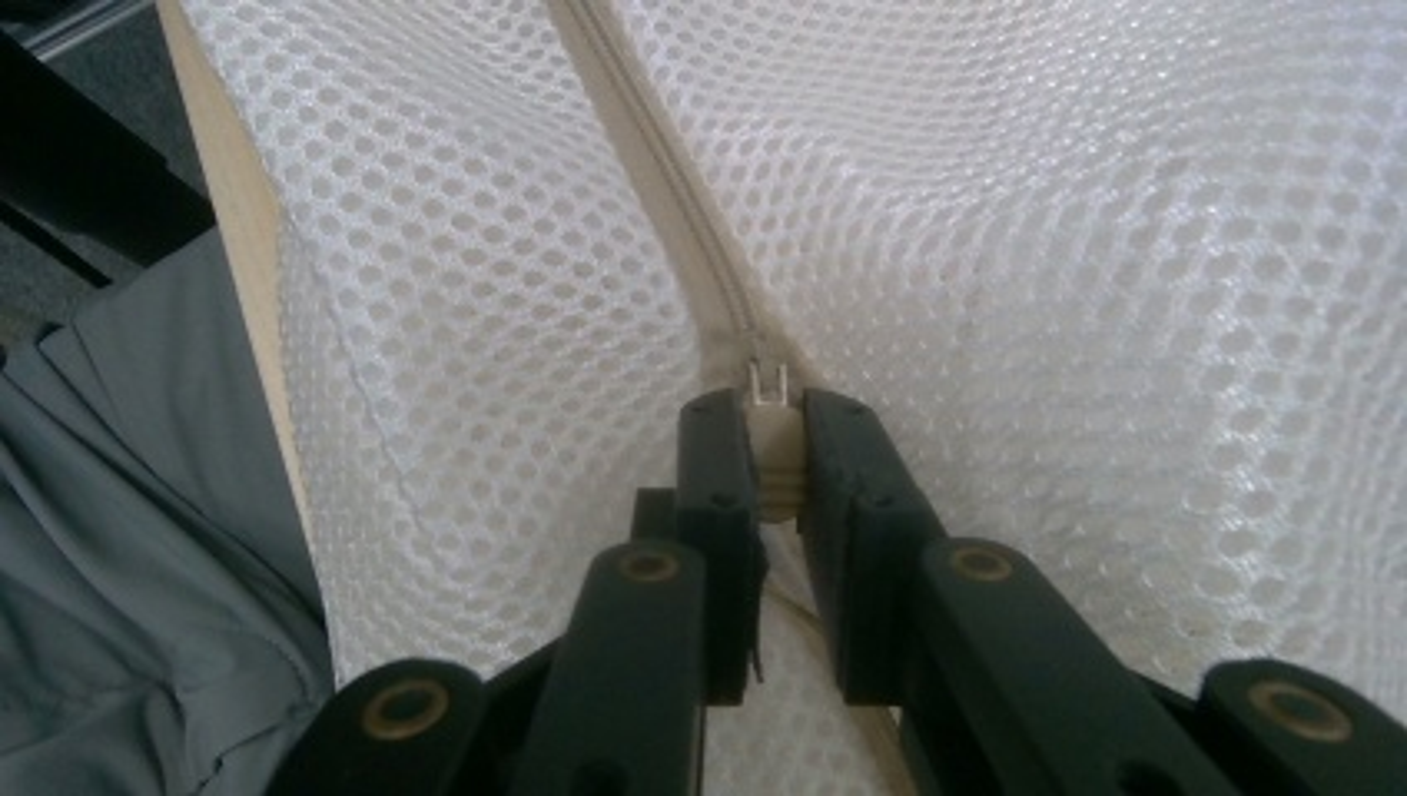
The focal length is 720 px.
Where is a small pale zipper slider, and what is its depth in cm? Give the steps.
Pixel: (774, 419)
Opposite edges: (769, 391), (790, 518)
Apparent size = √((790 - 769)² + (518 - 391)²) = 129 px
True size ≈ 1.8 cm
Depth = focal length · true size / apparent size = 720 · 1.8 / 129 = 10.0 cm
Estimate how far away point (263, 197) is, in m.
0.155
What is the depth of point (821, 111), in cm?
11.7
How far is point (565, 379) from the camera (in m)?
0.099
